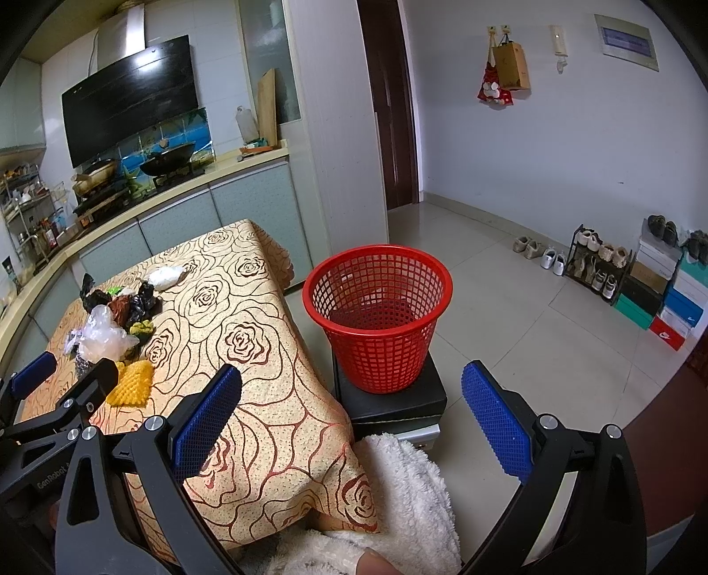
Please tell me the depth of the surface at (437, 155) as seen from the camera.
205.7 cm.
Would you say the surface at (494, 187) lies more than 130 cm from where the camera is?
Yes.
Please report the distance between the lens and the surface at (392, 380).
39.1 cm.
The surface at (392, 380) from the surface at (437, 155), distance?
221.5 cm.
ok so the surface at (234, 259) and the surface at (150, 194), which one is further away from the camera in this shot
The surface at (150, 194).
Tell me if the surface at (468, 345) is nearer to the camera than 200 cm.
Yes.
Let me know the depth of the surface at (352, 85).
84.5 cm.
